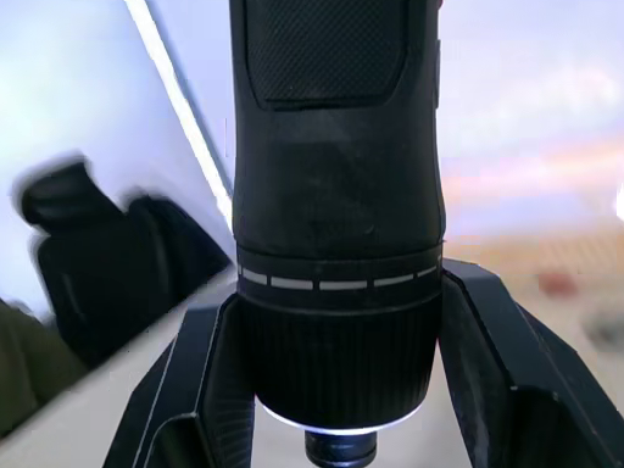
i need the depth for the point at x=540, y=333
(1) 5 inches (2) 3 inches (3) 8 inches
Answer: 2
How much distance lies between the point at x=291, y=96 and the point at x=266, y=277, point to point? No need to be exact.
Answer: 1 inch
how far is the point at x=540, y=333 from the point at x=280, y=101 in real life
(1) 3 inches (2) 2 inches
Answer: 2
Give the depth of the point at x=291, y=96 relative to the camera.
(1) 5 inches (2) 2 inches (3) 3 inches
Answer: 3
